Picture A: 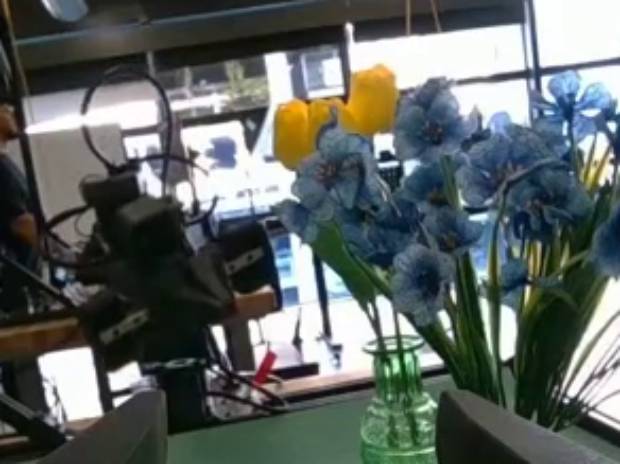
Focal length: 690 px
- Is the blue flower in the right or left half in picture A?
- Right.
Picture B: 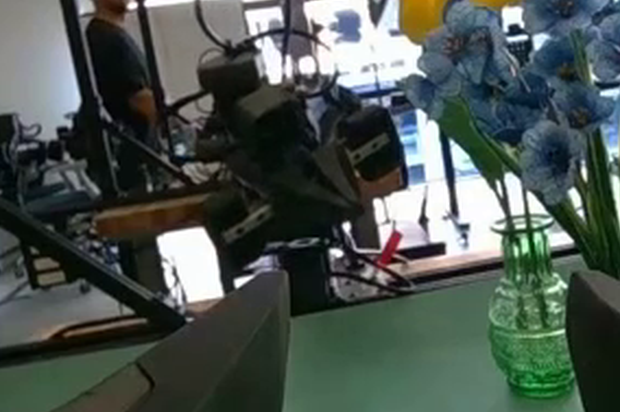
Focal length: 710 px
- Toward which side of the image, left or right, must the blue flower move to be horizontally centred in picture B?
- Left.
